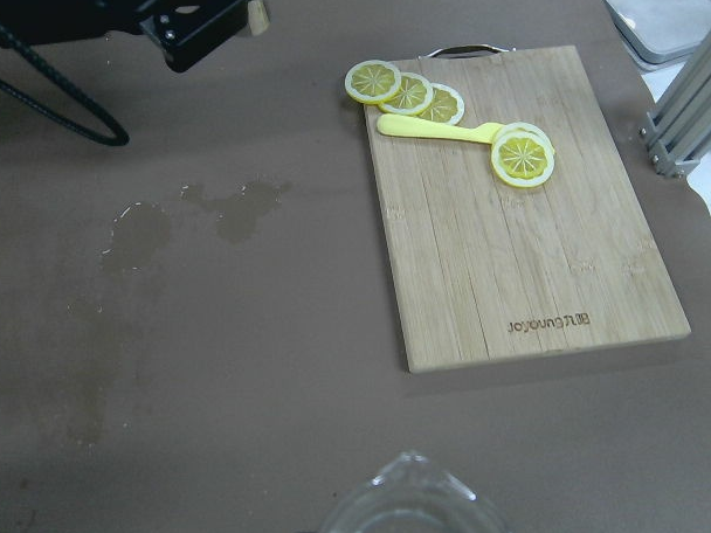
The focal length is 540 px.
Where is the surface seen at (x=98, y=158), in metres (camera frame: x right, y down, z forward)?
(-0.252, -0.106, 0.532)

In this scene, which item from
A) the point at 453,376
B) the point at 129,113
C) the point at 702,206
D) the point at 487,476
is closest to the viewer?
the point at 487,476

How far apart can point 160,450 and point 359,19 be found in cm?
49.5

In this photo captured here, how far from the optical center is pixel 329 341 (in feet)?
1.502

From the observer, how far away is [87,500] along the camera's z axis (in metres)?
0.402

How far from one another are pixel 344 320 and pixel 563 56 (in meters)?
0.374

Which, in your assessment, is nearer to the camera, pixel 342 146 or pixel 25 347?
pixel 25 347

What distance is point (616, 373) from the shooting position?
451 millimetres

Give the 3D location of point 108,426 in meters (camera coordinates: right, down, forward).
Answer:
(-0.194, 0.125, 0.425)

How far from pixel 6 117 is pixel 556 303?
1.856ft

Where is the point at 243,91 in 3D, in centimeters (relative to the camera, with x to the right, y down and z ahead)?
(-11.8, -18.5, 57.1)

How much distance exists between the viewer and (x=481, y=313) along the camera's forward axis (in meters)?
0.454

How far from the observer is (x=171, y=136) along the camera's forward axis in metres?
0.545

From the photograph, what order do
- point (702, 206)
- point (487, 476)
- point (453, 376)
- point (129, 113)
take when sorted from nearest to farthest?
point (487, 476) < point (453, 376) < point (702, 206) < point (129, 113)

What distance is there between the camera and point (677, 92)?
0.490 m

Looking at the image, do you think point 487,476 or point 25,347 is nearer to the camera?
point 487,476

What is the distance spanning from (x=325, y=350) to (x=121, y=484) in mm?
184

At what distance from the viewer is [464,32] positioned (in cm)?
61.3

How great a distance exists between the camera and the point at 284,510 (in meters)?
0.403

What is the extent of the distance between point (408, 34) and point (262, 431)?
0.454 meters

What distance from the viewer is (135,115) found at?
556 mm

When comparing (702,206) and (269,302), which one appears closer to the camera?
(269,302)

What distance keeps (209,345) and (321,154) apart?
0.215 metres
